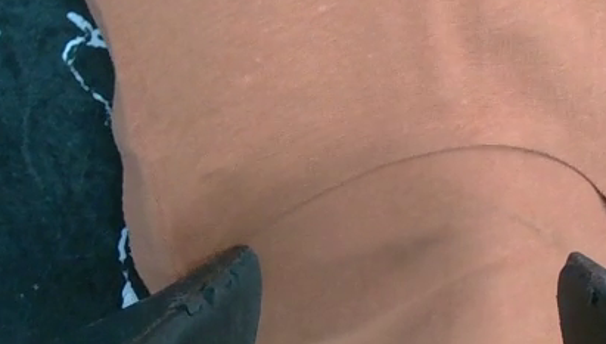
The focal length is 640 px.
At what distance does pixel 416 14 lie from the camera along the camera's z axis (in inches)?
5.78

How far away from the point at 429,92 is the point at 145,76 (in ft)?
0.212

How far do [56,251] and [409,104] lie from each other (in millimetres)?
84

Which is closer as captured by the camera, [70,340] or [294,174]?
[70,340]

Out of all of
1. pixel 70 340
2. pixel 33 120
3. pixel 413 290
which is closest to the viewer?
pixel 70 340

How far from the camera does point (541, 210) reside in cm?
17.4

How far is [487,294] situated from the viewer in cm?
17.8

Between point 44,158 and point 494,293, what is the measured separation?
4.72 inches

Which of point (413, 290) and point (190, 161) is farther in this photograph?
point (413, 290)

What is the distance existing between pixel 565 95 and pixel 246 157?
8.6 centimetres

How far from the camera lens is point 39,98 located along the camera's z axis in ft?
0.435

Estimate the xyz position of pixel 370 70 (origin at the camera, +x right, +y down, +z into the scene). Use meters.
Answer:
(0.016, -0.024, 0.148)

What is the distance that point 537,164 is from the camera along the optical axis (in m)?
0.169

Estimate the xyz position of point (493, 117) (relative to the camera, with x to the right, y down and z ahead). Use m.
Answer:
(0.050, -0.014, 0.160)

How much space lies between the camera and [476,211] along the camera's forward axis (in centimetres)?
16.8

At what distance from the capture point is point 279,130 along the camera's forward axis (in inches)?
5.79

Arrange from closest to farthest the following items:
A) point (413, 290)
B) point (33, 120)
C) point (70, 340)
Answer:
point (70, 340) → point (33, 120) → point (413, 290)

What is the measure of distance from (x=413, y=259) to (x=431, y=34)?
58 millimetres

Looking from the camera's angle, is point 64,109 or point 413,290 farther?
point 413,290

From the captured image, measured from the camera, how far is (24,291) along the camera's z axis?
0.144m

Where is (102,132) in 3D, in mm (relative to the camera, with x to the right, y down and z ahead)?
(-39, -8, 138)

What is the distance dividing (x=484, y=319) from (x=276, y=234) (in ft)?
0.231

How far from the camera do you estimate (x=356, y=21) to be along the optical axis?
0.472 ft
